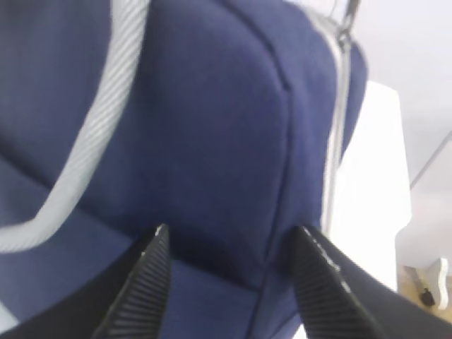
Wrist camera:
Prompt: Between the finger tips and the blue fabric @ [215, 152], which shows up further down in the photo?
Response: the finger tips

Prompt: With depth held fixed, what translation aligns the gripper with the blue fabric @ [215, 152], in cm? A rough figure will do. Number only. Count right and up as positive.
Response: [-1, +4]

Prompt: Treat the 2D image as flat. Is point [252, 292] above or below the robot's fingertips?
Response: below

